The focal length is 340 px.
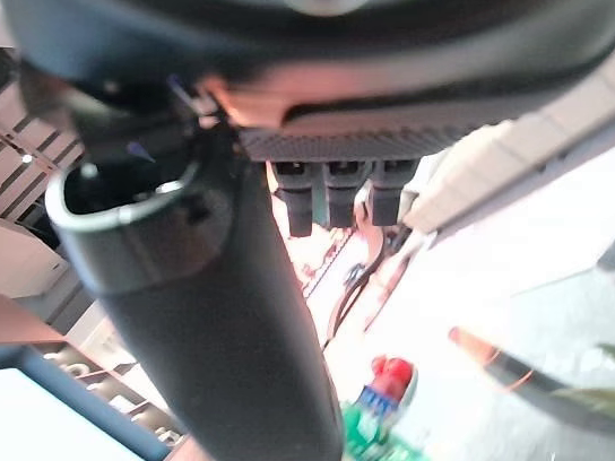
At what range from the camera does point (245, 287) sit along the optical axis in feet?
0.22

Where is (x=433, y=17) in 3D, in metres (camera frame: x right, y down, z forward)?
(0.017, -0.028, 0.047)

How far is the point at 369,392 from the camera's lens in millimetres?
515

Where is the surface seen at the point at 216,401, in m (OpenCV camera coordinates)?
(-0.022, 0.042, 0.080)

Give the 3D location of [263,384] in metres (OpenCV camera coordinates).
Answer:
(-0.011, 0.038, 0.081)

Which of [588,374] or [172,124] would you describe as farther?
[588,374]

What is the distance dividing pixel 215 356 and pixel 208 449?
0.105 ft

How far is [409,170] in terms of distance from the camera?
0.387ft

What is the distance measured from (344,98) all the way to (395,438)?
0.50m

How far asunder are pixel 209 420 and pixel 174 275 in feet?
0.15

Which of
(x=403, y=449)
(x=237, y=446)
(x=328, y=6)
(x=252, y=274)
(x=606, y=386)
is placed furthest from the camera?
(x=403, y=449)

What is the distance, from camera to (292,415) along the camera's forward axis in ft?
0.29

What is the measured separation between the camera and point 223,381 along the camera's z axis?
0.08 meters

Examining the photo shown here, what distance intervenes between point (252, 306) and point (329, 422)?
0.174ft

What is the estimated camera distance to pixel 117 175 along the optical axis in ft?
0.20

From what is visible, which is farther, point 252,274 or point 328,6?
point 252,274

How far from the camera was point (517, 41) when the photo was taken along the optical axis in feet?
0.16

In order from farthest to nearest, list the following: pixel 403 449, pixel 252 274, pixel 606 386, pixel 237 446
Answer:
pixel 403 449, pixel 606 386, pixel 237 446, pixel 252 274

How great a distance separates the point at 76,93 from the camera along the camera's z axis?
52 millimetres

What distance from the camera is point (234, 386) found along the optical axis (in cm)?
7.9

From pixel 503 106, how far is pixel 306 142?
0.123 ft

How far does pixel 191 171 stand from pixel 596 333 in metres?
0.46

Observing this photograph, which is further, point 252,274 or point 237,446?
point 237,446
